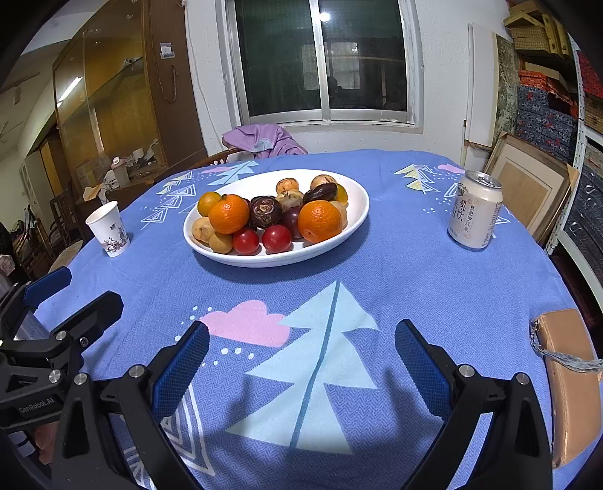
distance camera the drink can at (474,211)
Approx. 21.5 centimetres

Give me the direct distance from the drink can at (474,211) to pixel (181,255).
Approx. 38.3 centimetres

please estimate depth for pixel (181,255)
Approx. 29.3 centimetres

